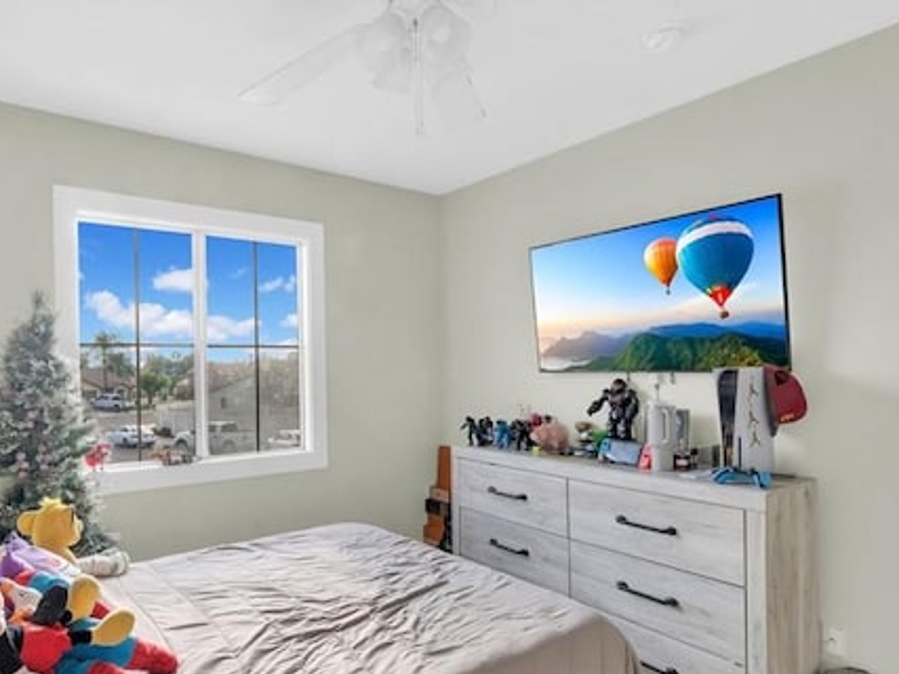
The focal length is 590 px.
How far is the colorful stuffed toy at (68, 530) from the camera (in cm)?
195.0
